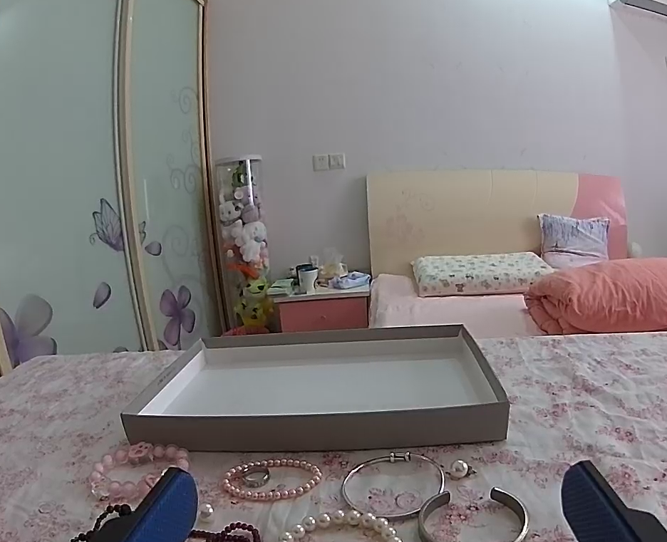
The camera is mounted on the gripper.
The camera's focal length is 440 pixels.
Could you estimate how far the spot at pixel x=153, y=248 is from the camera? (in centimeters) Maybe 177.7 cm.
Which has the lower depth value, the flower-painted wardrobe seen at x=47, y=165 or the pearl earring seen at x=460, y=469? It's the pearl earring.
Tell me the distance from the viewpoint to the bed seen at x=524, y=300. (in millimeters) 1580 mm from the camera.
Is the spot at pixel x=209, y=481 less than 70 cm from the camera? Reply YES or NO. YES
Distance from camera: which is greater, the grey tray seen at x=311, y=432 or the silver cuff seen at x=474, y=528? I'd go with the grey tray.
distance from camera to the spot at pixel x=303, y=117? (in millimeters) I'd say 2318 mm.
